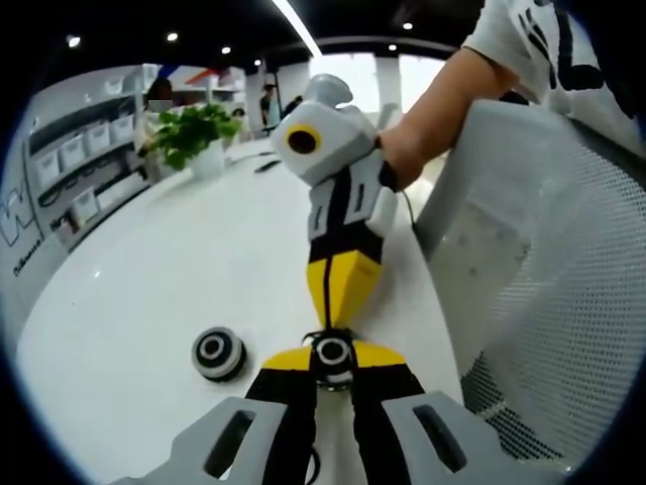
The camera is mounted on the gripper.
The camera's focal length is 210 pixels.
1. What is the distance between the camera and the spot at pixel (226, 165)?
79 cm
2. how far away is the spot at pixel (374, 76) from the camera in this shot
334 cm
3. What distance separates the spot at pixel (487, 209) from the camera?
17 cm
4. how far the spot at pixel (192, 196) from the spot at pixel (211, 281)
43 cm
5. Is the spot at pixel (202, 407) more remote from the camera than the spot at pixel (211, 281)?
no
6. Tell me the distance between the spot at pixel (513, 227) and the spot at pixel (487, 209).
4 cm
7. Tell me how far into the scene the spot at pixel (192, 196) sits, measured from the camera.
51 cm
